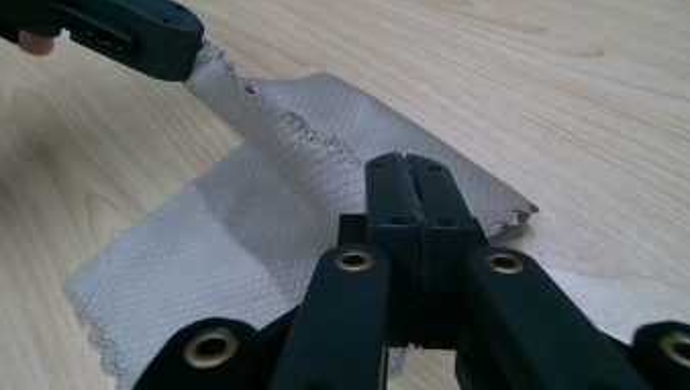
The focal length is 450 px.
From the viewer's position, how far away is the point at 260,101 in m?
0.152

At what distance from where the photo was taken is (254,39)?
27.3 centimetres

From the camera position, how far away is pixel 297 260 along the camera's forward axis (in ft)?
0.585

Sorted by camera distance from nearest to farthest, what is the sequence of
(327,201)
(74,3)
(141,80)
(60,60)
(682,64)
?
(327,201) → (74,3) → (682,64) → (141,80) → (60,60)

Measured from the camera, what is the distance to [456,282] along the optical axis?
0.078 meters

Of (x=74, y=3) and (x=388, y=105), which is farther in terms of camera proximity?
(x=388, y=105)

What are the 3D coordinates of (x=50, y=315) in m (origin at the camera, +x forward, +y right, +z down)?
(0.189, -0.121, 0.049)

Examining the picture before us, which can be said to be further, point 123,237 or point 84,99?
point 84,99

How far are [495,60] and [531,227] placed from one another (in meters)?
0.099

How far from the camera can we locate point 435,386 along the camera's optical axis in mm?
143

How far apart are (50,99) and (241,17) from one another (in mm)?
128

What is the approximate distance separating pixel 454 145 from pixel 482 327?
0.460ft

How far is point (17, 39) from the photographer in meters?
0.177

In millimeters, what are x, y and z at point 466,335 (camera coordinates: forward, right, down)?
(76, 21, 24)

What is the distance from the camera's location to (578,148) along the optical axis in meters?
0.182

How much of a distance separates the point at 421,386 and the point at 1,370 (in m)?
0.161

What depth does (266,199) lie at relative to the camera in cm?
19.9

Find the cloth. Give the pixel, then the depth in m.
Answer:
[241, 248], 0.188 m
